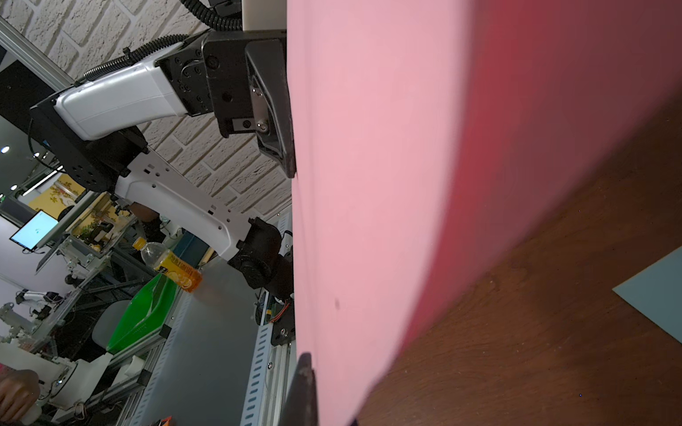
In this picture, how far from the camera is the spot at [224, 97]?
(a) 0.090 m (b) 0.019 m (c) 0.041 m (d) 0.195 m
(d) 0.195 m
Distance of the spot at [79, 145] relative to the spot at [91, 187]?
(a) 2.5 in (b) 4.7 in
(a) 2.5 in
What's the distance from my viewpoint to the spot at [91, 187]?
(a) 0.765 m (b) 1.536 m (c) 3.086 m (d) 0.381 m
(d) 0.381 m
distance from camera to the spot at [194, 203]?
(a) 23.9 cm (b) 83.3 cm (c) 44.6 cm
(c) 44.6 cm
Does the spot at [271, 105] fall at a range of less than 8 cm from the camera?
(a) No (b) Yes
(a) No
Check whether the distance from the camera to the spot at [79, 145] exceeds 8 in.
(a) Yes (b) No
(a) Yes
